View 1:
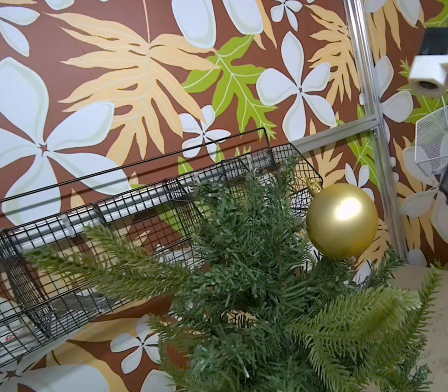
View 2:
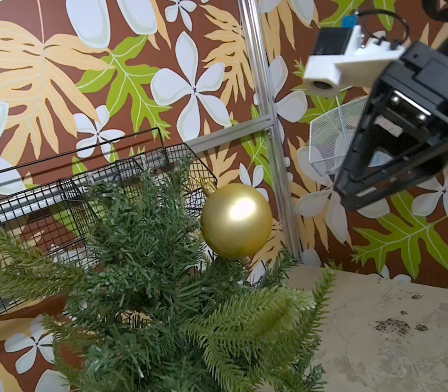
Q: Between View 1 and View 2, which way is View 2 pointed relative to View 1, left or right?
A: right
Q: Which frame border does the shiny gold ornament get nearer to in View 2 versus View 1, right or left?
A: left
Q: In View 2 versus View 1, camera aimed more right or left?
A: right
